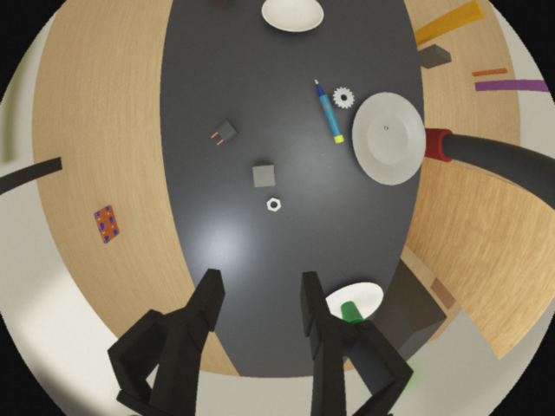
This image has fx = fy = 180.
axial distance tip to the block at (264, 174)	249mm.
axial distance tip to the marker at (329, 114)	269mm.
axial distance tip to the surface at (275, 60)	282mm.
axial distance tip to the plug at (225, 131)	259mm.
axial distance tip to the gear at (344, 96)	273mm.
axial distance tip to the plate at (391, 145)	285mm.
